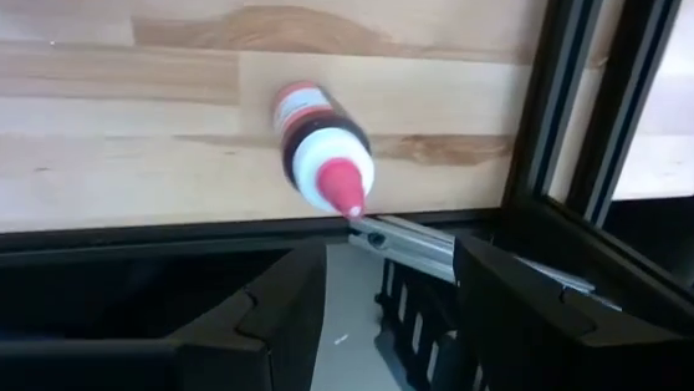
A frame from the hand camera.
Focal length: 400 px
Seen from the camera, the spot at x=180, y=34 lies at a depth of 20.1 centimetres.
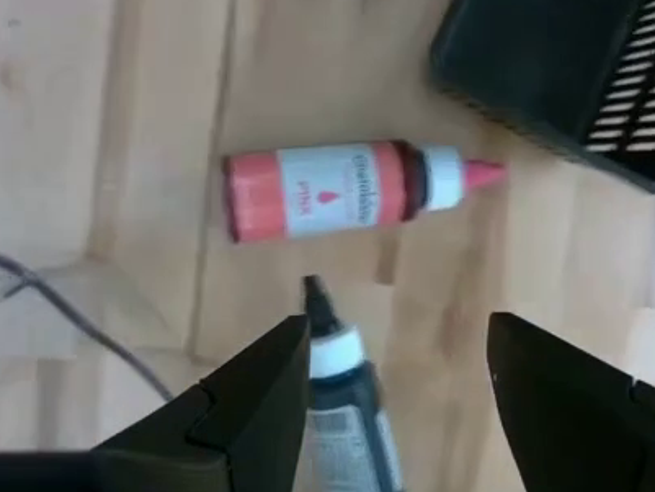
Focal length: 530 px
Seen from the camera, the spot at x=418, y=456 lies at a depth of 25.8 centimetres.
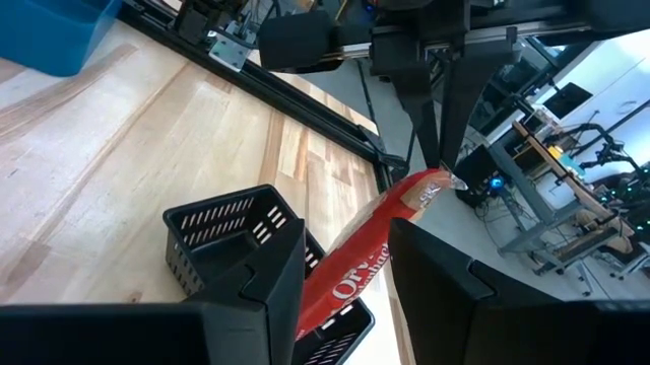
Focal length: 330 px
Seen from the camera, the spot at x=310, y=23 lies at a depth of 17.0 centimetres.
